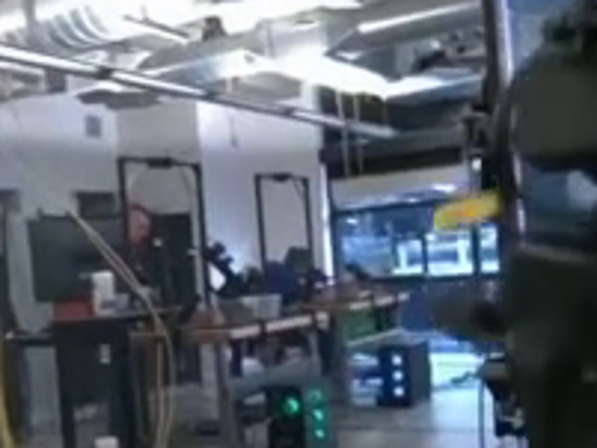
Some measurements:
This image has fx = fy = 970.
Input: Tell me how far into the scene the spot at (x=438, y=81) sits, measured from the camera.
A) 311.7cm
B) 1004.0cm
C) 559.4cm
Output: C) 559.4cm
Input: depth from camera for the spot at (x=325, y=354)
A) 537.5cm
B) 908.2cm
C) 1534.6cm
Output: A) 537.5cm
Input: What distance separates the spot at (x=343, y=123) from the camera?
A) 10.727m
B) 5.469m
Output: B) 5.469m
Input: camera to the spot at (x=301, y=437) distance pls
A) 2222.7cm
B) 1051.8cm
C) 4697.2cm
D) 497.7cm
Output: D) 497.7cm
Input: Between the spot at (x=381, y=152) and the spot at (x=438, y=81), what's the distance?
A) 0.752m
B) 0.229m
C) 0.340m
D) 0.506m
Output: D) 0.506m
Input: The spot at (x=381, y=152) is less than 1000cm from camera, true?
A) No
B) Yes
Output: B) Yes
